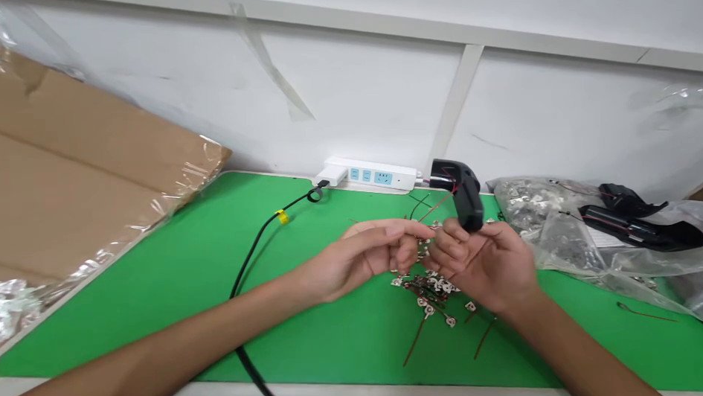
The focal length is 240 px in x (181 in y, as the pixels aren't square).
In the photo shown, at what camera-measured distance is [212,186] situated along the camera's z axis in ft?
1.595

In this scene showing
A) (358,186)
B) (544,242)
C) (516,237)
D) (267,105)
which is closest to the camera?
(516,237)

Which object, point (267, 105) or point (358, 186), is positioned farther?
point (358, 186)

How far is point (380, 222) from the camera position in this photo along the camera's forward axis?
0.255 meters

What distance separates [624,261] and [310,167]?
57.6 cm

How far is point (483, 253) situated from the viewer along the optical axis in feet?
0.771

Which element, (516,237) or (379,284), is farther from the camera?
(379,284)

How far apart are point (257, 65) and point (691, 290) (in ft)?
2.506

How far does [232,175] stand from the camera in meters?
0.509

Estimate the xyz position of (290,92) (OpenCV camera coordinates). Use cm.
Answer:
(-9.0, -21.8, 38.4)

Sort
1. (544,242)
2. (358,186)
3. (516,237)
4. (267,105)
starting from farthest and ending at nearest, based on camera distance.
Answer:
1. (358,186)
2. (267,105)
3. (544,242)
4. (516,237)

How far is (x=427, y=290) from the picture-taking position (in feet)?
0.976

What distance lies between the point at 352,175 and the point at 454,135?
0.216 m

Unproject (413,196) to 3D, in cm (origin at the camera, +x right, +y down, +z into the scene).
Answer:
(12.4, -0.3, 45.1)

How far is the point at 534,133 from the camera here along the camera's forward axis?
1.194ft

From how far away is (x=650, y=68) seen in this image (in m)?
0.228

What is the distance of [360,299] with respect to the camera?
0.983ft

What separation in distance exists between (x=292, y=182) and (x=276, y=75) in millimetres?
234

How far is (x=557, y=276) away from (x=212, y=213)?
1.770 feet

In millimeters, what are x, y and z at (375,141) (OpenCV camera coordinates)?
(48, -141, 435)

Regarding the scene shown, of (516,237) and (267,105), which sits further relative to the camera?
(267,105)

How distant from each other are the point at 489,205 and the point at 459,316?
0.268 m

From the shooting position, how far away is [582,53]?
0.771 ft
